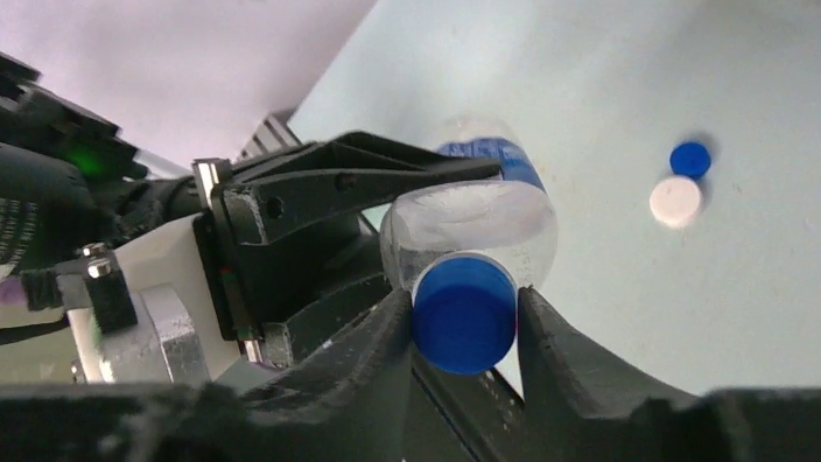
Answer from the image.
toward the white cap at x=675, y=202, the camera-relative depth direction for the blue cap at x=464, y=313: farther
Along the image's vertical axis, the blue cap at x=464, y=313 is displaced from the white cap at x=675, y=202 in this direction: down.
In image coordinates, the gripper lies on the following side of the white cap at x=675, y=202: left.
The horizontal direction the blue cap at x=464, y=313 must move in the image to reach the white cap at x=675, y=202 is right.
